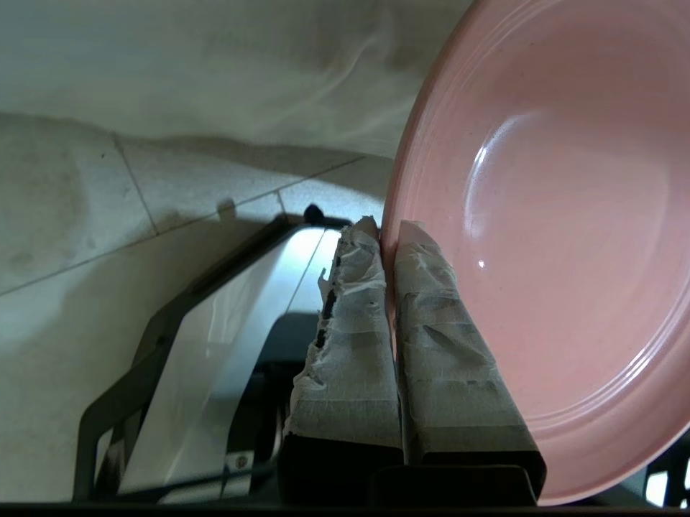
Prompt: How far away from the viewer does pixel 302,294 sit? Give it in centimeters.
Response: 49.0

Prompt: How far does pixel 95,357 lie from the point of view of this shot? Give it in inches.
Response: 25.0

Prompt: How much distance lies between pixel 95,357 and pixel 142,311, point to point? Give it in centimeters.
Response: 8.7

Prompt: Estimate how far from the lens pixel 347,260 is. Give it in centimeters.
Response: 11.7

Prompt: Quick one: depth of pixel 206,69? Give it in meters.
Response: 0.221

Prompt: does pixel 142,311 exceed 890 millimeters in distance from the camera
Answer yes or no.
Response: No

